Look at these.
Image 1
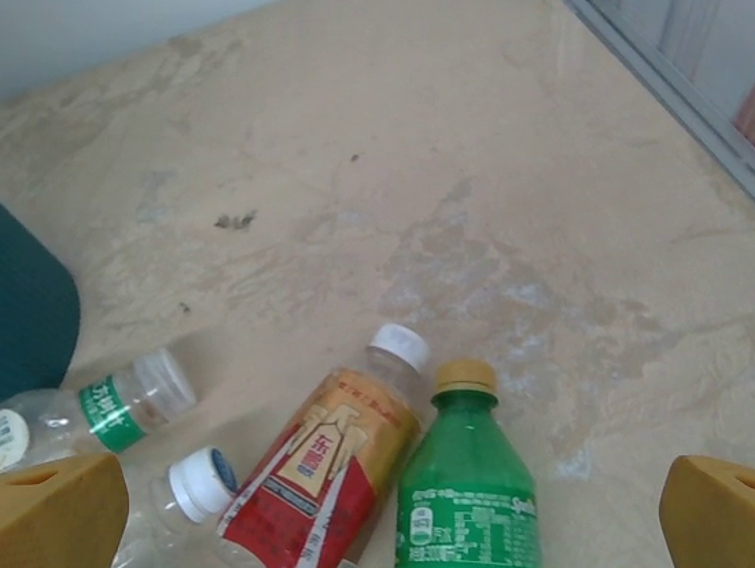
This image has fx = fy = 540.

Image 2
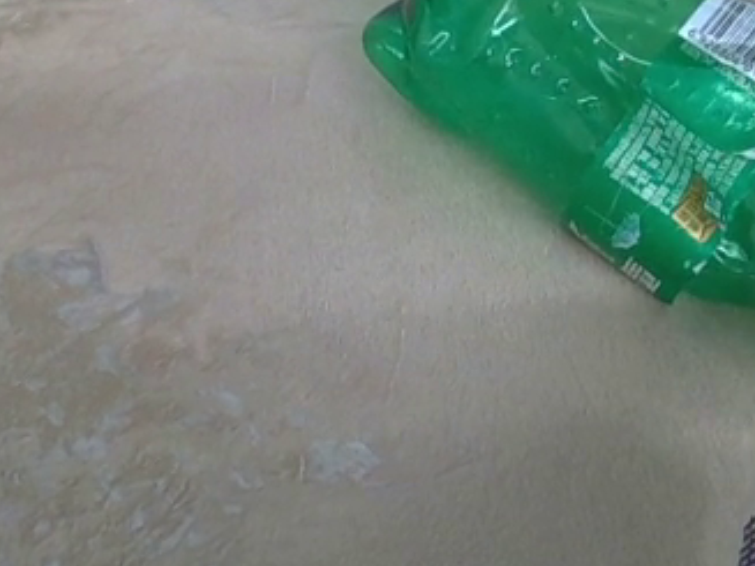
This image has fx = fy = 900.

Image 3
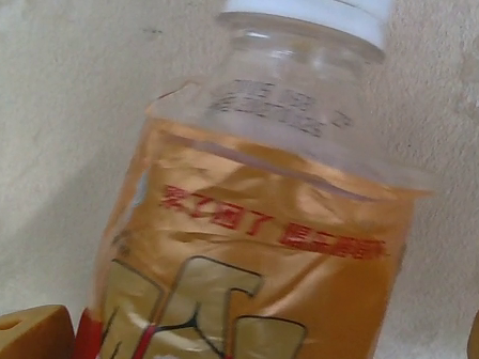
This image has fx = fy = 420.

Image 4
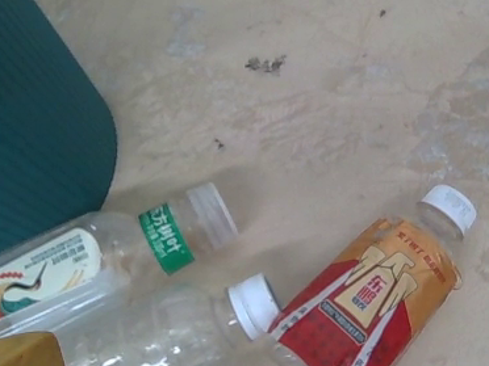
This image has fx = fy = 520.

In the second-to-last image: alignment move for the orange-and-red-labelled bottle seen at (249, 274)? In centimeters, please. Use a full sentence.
In the wrist camera view, aligning the jaws with the orange-and-red-labelled bottle seen at (249, 274) takes a move of 0.3 cm left and 3.4 cm up.
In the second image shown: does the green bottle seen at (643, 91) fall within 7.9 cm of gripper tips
No
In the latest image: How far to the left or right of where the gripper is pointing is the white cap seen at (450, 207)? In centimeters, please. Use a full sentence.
Seen from the wrist camera, the white cap seen at (450, 207) is offset from the fingertips by 7.0 cm right.
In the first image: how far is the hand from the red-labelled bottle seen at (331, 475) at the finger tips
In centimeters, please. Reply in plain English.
Distance from the fingertips to the red-labelled bottle seen at (331, 475): 14.8 cm.
